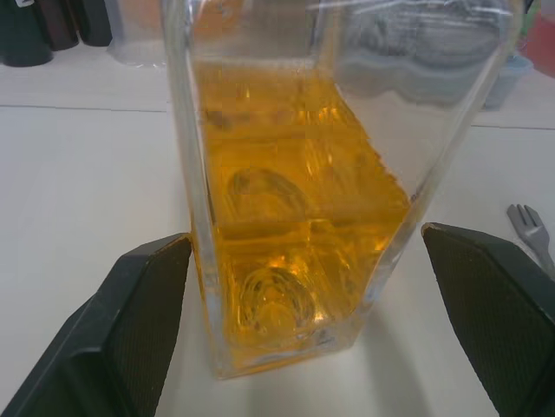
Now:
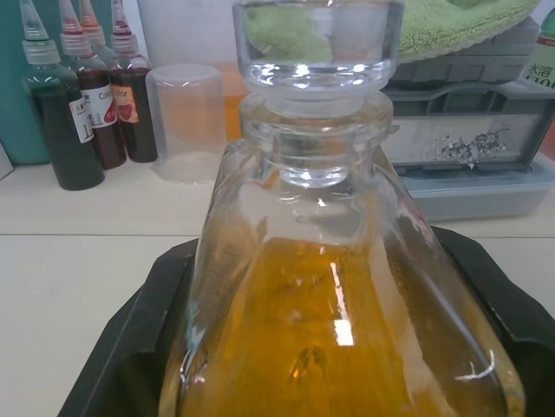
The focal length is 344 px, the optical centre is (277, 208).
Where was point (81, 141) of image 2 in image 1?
[19, 4]
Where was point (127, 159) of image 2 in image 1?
[80, 42]
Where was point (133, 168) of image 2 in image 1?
[86, 51]
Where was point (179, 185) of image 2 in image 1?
[138, 69]
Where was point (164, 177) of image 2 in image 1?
[121, 59]
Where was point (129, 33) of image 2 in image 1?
out of view
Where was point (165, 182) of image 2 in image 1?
[122, 66]
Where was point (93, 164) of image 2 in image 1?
[37, 37]
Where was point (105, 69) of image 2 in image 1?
out of view
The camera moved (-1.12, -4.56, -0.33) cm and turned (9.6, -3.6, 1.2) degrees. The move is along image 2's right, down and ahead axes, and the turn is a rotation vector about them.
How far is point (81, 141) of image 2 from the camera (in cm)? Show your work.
In image 1: (19, 4)
Lens distortion: small
With the camera's turn undone = (19, 4) rotated by (-9.6, 3.6, -1.2) degrees = (66, 86)
Parallax in y = 86 - 141 = -55 px
Pixels from centre = 86 - 208 = -122 px
Depth = (focal length * move down - pixels from centre * move ahead) / parallax = (344 * (-4.56) - (-122) * (-0.33)) / (-55) = (-1568.64 - 40.26) / (-55) = -1608.9 / (-55) = 29.3 cm
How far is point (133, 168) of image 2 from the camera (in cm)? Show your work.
In image 1: (86, 51)
Lens distortion: small
With the camera's turn undone = (86, 51) rotated by (-9.6, 3.6, -1.2) degrees = (121, 123)
Parallax in y = 123 - 168 = -45 px
Pixels from centre = 123 - 208 = -85 px
Depth = (focal length * move down - pixels from centre * move ahead) / parallax = (344 * (-4.56) - (-85) * (-0.33)) / (-45) = (-1568.64 - 28.05) / (-45) = -1596.69 / (-45) = 35.5 cm
